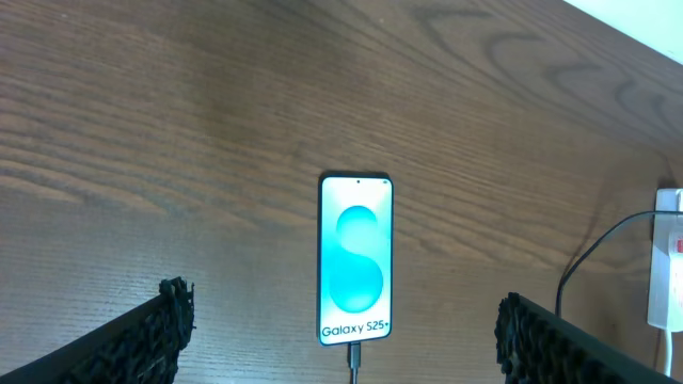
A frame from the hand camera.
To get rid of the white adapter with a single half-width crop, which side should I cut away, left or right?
right
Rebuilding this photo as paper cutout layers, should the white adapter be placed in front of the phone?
no
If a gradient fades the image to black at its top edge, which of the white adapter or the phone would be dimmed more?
the phone
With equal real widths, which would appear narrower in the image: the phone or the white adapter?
the white adapter
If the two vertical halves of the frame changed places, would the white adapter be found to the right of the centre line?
no
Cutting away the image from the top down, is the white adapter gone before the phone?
no
